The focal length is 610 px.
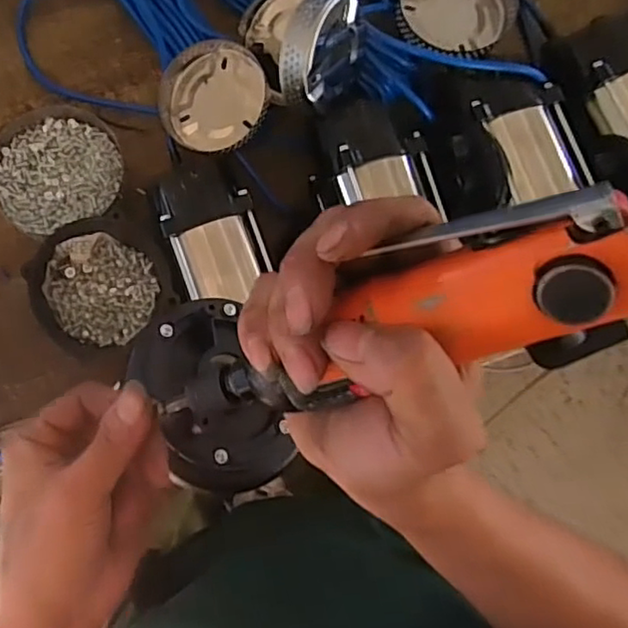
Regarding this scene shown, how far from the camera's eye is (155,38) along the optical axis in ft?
1.965

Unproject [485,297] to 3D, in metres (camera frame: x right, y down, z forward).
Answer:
(0.050, -0.007, 0.204)

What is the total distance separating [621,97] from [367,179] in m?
0.249

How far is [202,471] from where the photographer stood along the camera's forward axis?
362 mm

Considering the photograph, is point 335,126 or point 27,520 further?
point 335,126

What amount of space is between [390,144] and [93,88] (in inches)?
12.66

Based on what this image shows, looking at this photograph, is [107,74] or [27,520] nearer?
[27,520]

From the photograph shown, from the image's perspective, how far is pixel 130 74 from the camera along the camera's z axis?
62.3 cm

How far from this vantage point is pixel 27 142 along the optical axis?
575 mm

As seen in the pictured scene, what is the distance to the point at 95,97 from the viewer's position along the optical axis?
61.2 cm

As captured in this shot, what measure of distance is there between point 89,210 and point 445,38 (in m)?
0.391

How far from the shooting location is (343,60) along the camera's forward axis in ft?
1.900

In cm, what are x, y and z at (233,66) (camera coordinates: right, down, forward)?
(-8.2, -24.6, 57.8)

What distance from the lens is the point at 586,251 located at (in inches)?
7.46

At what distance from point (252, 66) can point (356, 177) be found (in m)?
0.149

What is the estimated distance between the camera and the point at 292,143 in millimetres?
614

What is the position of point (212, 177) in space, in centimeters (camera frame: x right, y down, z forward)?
(-9.6, -12.7, 54.1)

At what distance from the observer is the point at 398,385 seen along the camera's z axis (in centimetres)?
20.2

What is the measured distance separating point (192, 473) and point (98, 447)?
92 mm

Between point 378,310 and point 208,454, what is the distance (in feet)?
0.612
